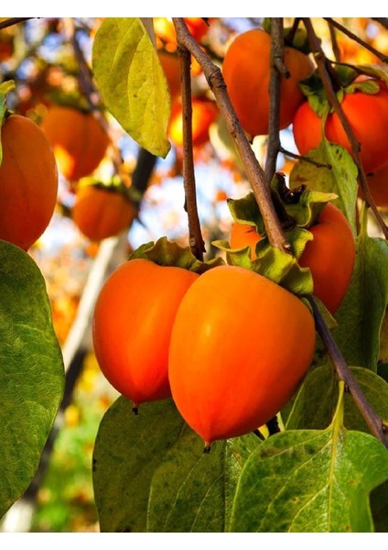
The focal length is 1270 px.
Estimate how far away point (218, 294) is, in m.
0.52
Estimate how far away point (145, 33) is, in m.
0.62
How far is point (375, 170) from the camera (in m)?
0.80
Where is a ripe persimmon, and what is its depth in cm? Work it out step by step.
Pixel: (236, 352)
Opposite edges: (209, 444), (260, 275)
Apparent size = √((260 − 209)² + (444 − 275)²) = 177 px
Physical size ≈ 7.2 cm
Depth = focal length × physical size / apparent size = 1270 × 7.2 / 177 = 51.7 cm
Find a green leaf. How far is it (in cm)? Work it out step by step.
Pixel: (133, 82)
Opposite edges: (111, 17), (158, 155)
Apparent size = √((158 − 111)² + (155 − 17)²) = 146 px
Physical size ≈ 7.2 cm
Depth = focal length × physical size / apparent size = 1270 × 7.2 / 146 = 62.6 cm
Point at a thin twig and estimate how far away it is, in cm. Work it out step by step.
Pixel: (237, 137)
Opposite edges: (180, 17), (288, 250)
Apparent size = √((288 − 180)² + (250 − 17)²) = 257 px
Physical size ≈ 11.1 cm
Depth = focal length × physical size / apparent size = 1270 × 11.1 / 257 = 54.9 cm
